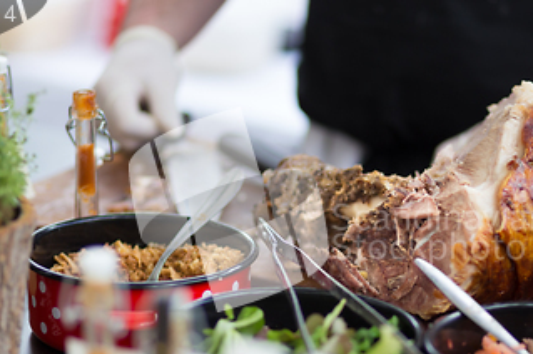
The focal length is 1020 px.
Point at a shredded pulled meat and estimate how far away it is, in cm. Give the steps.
Position in the image: (151, 256)
Endpoints: (54, 264), (241, 259)
Size in pixels = sqrt((241 - 54)**2 + (264 - 259)**2) = 187 px
Actual size ~ 19.0 cm
Distance = focal length * actual size / size in pixels = 1020 * 19.0 / 187 = 103.6 cm
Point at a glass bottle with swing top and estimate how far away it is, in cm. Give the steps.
Position in the image: (86, 149)
Endpoints: (86, 91), (87, 216)
Size in pixels = sqrt((87 - 86)**2 + (216 - 91)**2) = 125 px
Actual size ~ 14.2 cm
Distance = focal length * actual size / size in pixels = 1020 * 14.2 / 125 = 115.9 cm
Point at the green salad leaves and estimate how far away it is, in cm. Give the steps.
Position in the image: (318, 329)
Endpoints: (206, 329), (401, 346)
Size in pixels = sqrt((401 - 206)**2 + (346 - 329)**2) = 196 px
Actual size ~ 15.7 cm
Distance = focal length * actual size / size in pixels = 1020 * 15.7 / 196 = 81.7 cm
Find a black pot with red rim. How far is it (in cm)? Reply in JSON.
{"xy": [522, 326], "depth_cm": 91.9}
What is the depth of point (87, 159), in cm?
117.8
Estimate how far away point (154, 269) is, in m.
1.014
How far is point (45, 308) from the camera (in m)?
0.951
